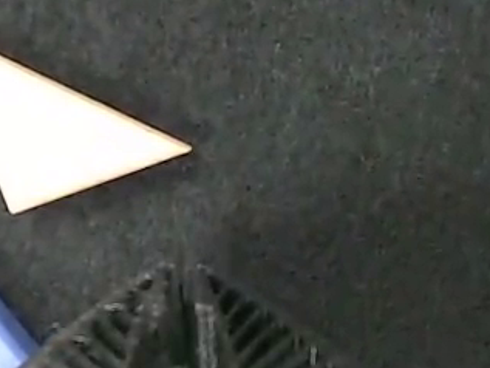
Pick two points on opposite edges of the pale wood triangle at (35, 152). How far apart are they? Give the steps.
Actual span ≈ 2.6 cm
Opposite edges: (7, 211), (67, 87)
Span in pixels = √((67 - 7)² + (211 - 87)²) = 138 px
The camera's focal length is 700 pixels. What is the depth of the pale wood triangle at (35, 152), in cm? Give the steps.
Distance from the camera = focal length × actual span / span in pixels = 700 × 2.6 / 138 = 13.2 cm
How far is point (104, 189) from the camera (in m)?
0.137
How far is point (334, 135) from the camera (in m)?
0.135
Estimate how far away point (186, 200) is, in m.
0.137
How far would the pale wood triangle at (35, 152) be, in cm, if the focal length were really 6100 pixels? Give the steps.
Distance from the camera = focal length × actual span / span in pixels = 6100 × 2.6 / 138 = 114.9 cm
